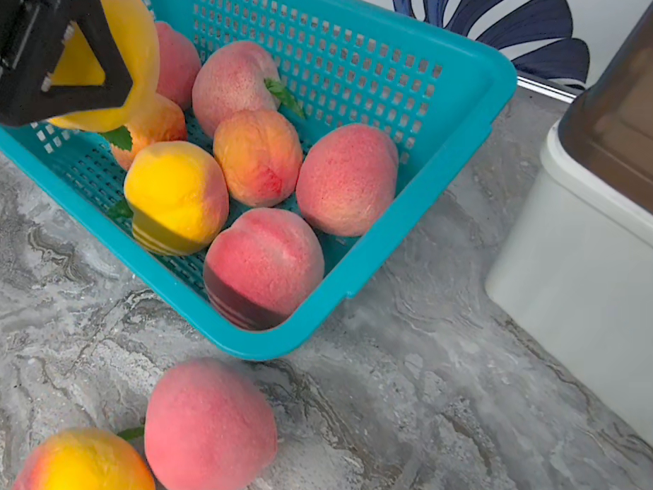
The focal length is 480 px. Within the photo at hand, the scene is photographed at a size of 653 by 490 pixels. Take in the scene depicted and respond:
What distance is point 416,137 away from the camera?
0.403m

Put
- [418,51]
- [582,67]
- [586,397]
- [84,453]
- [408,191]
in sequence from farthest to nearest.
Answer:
[582,67] > [418,51] > [586,397] > [408,191] > [84,453]

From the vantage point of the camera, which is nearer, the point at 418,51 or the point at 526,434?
the point at 526,434

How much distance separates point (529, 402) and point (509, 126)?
0.765ft

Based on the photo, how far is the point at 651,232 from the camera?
9.61 inches

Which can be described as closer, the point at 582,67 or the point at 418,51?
the point at 418,51

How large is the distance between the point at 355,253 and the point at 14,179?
1.169 feet

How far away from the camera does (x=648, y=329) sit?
0.905 feet

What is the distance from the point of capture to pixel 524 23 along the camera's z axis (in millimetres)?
513

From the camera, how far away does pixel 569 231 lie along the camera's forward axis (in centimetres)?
28.1

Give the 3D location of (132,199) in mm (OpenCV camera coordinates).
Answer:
(-141, -31, 323)

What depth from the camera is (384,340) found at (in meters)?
0.351

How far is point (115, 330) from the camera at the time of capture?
33.5 cm

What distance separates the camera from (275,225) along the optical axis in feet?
0.985

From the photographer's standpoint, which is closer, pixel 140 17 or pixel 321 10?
pixel 140 17

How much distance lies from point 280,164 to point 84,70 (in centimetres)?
16.5

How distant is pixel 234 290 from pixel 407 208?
0.107 meters

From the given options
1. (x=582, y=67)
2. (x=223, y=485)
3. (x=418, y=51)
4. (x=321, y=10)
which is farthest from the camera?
(x=582, y=67)

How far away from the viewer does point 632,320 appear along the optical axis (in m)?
0.281

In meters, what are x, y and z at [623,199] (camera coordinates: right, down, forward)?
(0.122, -0.017, 0.248)

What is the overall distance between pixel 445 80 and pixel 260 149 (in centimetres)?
13.5

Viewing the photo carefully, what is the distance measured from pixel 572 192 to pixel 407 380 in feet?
0.467

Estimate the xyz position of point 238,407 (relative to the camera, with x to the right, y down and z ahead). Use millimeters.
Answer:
(-49, 82, 250)
